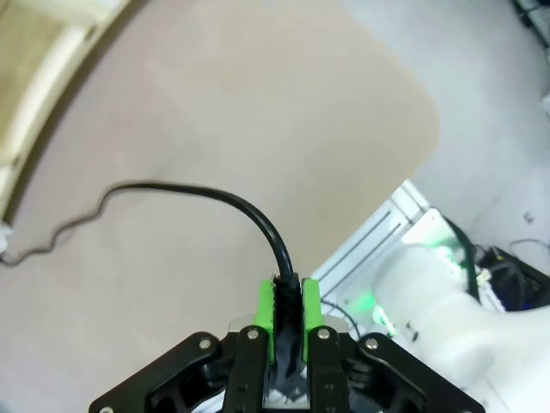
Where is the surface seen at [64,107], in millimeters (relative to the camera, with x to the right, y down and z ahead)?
(-296, -148, 349)

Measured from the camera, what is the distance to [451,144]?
3.848 feet

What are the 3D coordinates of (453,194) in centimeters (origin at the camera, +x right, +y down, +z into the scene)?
(78.2, -8.2, 121.4)

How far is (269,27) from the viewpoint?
12.93 inches

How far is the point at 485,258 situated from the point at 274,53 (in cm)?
136.4

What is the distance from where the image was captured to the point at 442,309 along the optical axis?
0.370 metres

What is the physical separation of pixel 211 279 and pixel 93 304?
208 mm

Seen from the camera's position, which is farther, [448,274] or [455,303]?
[448,274]

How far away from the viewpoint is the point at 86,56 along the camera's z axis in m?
0.333

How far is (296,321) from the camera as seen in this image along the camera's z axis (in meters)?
0.136

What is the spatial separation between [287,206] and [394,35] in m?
1.143

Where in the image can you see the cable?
[219,198]

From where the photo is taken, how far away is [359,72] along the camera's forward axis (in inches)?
13.28

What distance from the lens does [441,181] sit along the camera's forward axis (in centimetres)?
120.5

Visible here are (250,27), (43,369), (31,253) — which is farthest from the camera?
(43,369)

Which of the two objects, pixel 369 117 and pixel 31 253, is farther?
pixel 31 253

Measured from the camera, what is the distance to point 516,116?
3.690 feet

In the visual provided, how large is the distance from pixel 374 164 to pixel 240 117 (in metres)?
0.169
